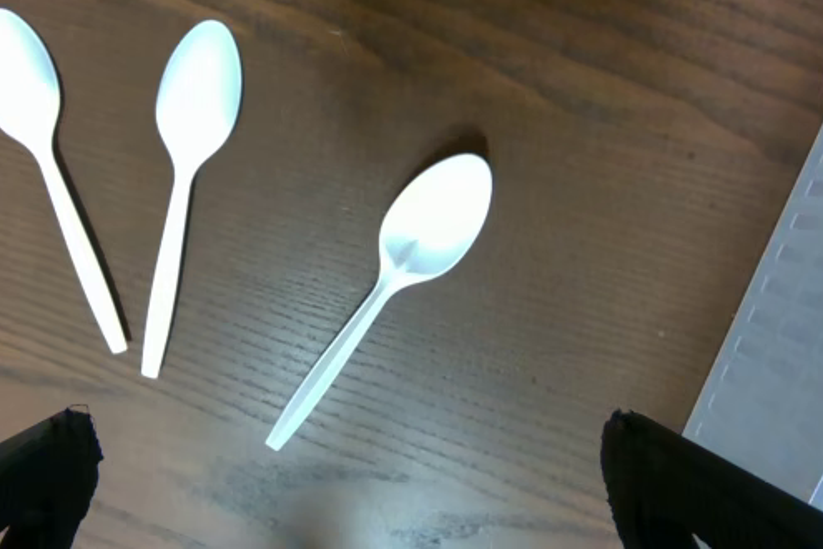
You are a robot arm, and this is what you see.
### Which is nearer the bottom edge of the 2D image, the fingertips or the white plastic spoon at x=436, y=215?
the fingertips

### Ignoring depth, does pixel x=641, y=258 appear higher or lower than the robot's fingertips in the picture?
higher

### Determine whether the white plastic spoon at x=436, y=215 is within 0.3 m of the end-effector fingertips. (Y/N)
Y

